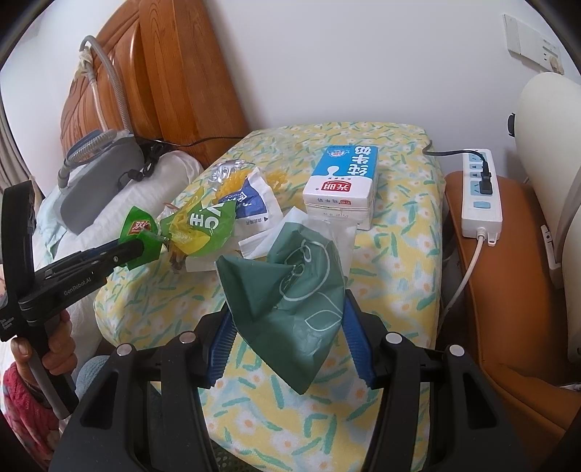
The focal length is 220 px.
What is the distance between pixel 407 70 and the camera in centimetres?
29.1

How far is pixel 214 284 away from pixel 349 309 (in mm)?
151

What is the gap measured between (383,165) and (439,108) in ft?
0.768

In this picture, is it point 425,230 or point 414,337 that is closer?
point 414,337

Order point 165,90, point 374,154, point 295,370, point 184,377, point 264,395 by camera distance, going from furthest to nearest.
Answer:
point 165,90, point 374,154, point 264,395, point 295,370, point 184,377

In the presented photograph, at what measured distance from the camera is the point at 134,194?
337 mm

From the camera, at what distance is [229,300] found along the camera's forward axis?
0.328 feet

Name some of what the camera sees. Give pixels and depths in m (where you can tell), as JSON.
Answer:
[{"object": "blue milk carton", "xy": [343, 185], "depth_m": 0.196}, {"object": "dark green paper bag", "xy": [291, 291], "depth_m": 0.103}, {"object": "brown stool", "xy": [508, 276]}, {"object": "white power strip", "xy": [481, 192]}]

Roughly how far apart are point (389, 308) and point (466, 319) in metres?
0.161

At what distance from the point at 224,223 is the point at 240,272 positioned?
3.14 inches

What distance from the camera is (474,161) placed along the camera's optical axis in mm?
248

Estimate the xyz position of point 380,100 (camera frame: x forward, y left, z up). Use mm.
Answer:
(361, -183, 280)

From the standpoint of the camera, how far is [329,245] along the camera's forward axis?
107mm

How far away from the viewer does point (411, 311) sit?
0.466 ft

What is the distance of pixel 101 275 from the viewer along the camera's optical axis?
125mm

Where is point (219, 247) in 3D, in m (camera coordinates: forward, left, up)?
(0.181, 0.059, -0.007)

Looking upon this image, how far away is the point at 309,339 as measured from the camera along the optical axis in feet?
0.337
